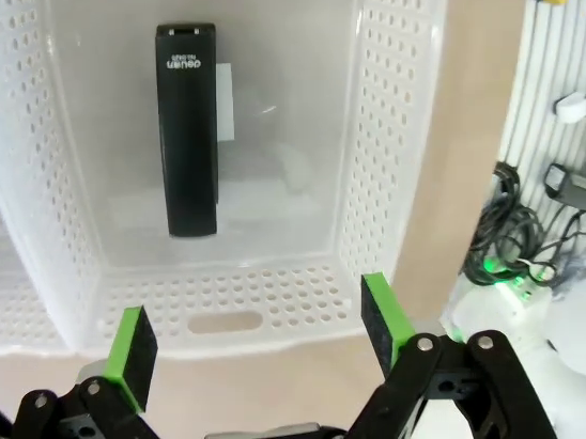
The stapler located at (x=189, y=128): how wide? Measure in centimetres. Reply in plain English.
The true width of the stapler located at (x=189, y=128) is 2.9 cm.

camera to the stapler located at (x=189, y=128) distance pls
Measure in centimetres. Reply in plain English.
The camera is separated from the stapler located at (x=189, y=128) by 19.4 cm.

